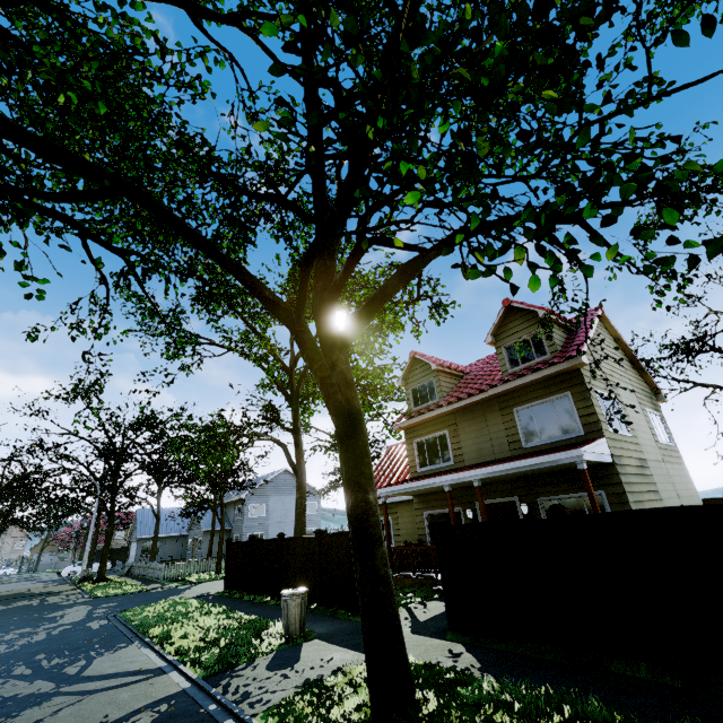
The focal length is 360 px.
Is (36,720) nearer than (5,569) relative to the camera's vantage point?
Yes

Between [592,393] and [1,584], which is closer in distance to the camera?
[592,393]

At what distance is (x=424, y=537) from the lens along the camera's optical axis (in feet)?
48.8

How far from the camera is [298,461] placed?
799 inches

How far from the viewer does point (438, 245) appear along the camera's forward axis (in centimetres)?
632

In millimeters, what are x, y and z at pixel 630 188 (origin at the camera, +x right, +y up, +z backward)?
(1927, 1240, -2586)

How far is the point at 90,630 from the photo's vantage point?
1177cm

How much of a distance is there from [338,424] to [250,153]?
24.4 ft

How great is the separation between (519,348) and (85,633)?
52.9 feet

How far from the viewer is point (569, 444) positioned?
433 inches

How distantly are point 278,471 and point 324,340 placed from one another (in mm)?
41439

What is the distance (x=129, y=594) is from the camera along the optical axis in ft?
66.2

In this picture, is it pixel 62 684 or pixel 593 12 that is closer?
pixel 593 12

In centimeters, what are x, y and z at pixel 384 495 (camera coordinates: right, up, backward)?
(92, -532, -1438)

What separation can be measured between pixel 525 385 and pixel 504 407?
1140mm

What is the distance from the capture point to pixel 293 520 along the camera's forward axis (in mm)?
43312

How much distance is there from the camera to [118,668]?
7836mm

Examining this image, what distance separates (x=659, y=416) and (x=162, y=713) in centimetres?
1894

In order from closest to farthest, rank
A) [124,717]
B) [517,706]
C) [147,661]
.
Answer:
[517,706], [124,717], [147,661]

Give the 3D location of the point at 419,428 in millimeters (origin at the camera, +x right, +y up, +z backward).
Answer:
(2610, -3016, -16219)

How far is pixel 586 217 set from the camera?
2814 millimetres

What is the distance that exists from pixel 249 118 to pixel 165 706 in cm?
1493

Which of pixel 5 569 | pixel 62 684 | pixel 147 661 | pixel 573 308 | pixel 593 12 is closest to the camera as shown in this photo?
pixel 593 12
